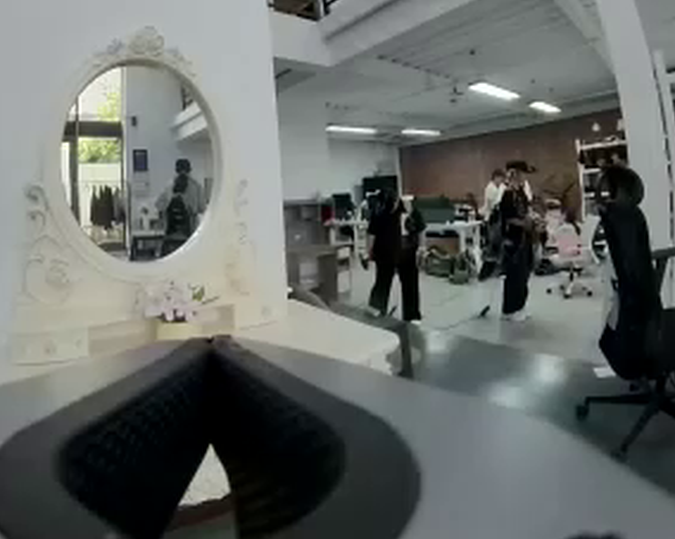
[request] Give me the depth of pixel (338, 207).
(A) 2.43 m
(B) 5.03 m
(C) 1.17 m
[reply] (B)
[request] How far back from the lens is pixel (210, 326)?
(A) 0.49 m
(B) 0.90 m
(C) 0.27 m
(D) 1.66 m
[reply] (B)
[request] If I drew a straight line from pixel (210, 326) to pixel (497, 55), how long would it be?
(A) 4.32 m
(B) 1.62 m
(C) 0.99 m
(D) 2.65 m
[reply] (A)
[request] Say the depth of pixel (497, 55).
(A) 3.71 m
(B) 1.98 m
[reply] (A)
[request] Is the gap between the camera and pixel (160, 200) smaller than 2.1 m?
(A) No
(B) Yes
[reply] (B)
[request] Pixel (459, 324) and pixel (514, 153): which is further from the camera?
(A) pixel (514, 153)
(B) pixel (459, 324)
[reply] (A)
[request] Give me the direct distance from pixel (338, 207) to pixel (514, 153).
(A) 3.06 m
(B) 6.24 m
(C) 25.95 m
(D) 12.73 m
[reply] (A)
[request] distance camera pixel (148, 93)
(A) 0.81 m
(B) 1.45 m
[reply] (A)
